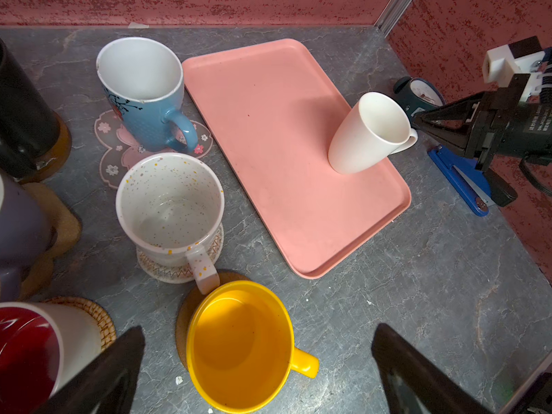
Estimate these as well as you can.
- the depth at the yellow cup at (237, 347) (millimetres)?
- 251 millimetres
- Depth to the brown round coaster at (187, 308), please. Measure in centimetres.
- 25.3 centimetres
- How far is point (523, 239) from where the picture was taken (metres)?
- 0.550 metres
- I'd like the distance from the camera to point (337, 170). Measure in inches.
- 15.6 inches
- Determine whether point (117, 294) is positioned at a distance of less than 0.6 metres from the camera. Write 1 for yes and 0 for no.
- 1
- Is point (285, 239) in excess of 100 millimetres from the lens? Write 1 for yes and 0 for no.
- 1
